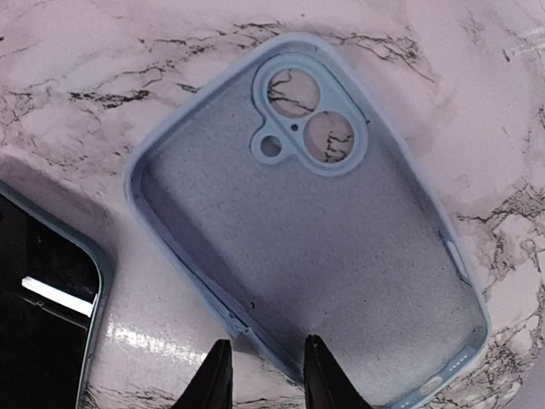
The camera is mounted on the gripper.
point [251, 345] → point [133, 171] length (metres): 0.07
lens-to-point [410, 331] distance (metres): 0.10
point [251, 345] depth value (metres): 0.10
